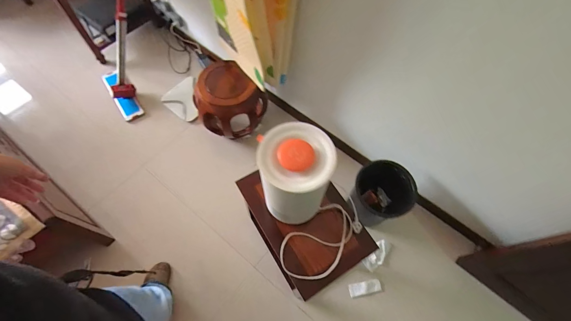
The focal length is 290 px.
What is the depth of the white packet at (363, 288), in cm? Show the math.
Edge pixels: (348, 291), (381, 284)
Real size ≈ 14.7 cm
Apparent size = sqrt((381 - 348)^2 + (291 - 284)^2) = 34 px
Depth = focal length * real size / apparent size = 290 * 14.7 / 34 = 125.4 cm
